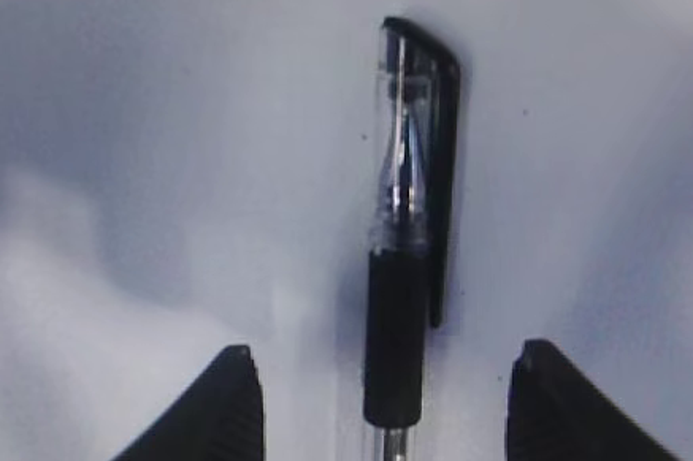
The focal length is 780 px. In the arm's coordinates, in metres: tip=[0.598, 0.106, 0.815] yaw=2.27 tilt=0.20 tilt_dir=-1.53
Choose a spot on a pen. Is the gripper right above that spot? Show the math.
Pen: at (398, 297)
Where the gripper would land: (387, 337)
Offset right in the picture ≈ 0.002 m
Offset up in the picture ≈ 0.007 m
Picture right, in the arm's axes = (cos(yaw), sin(yaw)) = (cos(2.27), sin(2.27)) = (-0.644, 0.765)
Picture up, in the arm's axes = (-sin(yaw), cos(yaw)) = (-0.765, -0.644)
Move = offset right × picture right + offset up × picture up = 0.002 × (-0.644, 0.765) + 0.007 × (-0.765, -0.644) = (-0.007, -0.003) m
Target = tip + move = (0.598, 0.106) + (-0.007, -0.003) = (0.591, 0.103) m
Distance to move = √((-0.007)² + (-0.003)²) = 0.008 m
Lined up (within 0.02 m)? 0.008 < 0.02, so yes
